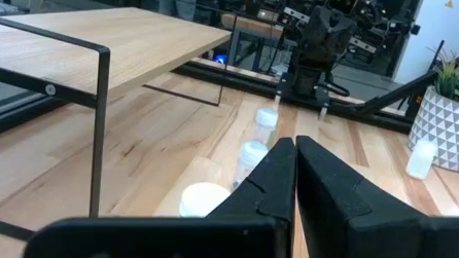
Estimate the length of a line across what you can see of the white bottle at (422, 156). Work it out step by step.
Actual span ≈ 6.6 cm
Edges: (413, 177), (429, 141)
Span in the image = √((429 − 413)² + (177 − 141)²) = 39 px
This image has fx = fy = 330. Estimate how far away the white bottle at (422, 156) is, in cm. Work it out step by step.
Distance from the camera = focal length × actual span / span in the image = 330 × 6.6 / 39 = 55.8 cm
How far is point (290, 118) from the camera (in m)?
0.68
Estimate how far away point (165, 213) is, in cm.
34.4
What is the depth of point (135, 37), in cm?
40.7
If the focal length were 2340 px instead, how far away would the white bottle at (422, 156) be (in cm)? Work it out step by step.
Distance from the camera = focal length × actual span / span in the image = 2340 × 6.6 / 39 = 396.0 cm
